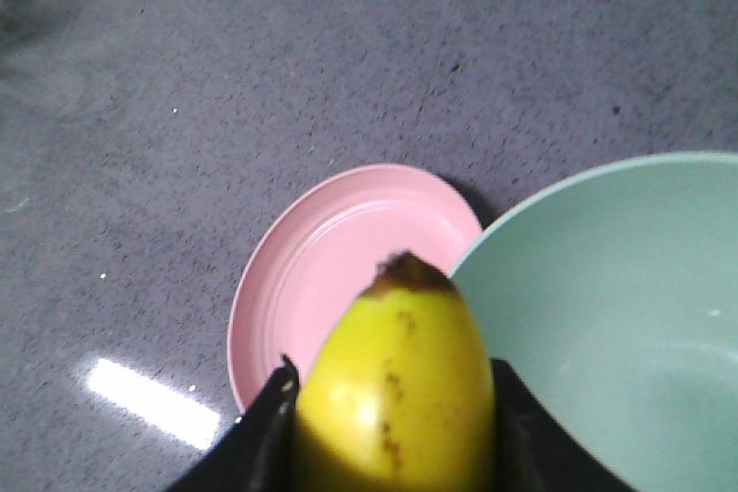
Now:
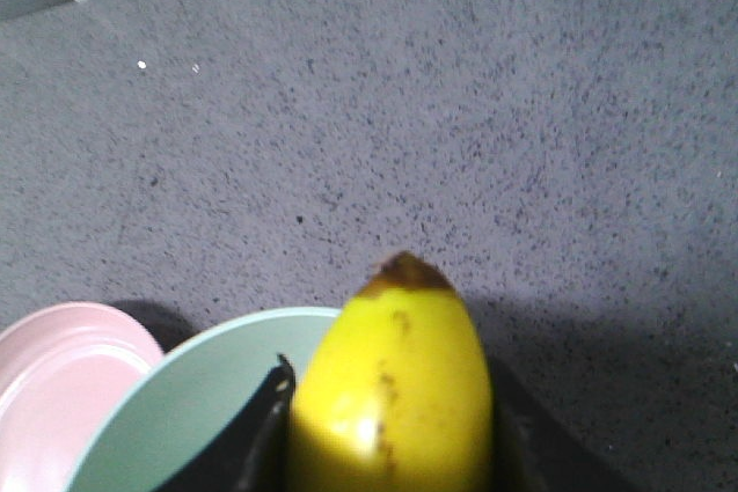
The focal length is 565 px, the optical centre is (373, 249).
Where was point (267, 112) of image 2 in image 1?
[585, 2]
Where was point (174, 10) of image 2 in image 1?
out of view
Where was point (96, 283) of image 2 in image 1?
[392, 156]
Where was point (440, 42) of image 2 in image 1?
out of view
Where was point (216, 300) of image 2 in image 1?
[515, 180]
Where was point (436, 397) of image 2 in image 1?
moved
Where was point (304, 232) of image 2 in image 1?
[619, 122]
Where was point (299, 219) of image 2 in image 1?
[615, 109]
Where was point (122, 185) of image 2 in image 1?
[420, 70]
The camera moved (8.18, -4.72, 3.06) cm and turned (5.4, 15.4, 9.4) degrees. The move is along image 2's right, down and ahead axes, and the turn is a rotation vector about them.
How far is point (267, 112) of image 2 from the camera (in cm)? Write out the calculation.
In image 1: (585, 2)
Lens distortion: small
Without the rotation = (585, 2) rotated by (-5.4, -15.4, -9.4) degrees = (386, 57)
Shift in x = 386 - 267 = 119 px
Pixels from centre = 386 - 373 = 13 px
Depth = (focal length · move right - pixels from centre · move ahead) / shift = (565 · 8.18 - 13 · 3.06) / 119 = (4621.7 - 39.78) / 119 = 4581.92 / 119 = 38.5 cm
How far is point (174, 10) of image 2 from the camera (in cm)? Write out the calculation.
In image 1: out of view, so can't triangulate
Estimated depth ≈ 48.6 cm
